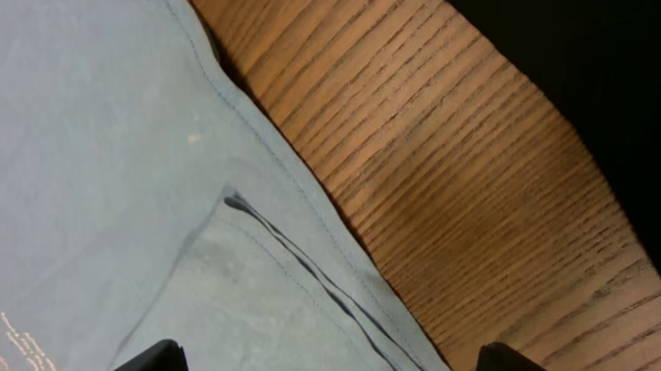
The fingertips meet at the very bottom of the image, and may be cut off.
**Distance, please: fingertips to the black cover seen at (629, 47).
1. 14 centimeters 2. 72 centimeters 3. 42 centimeters 4. 24 centimeters**
1

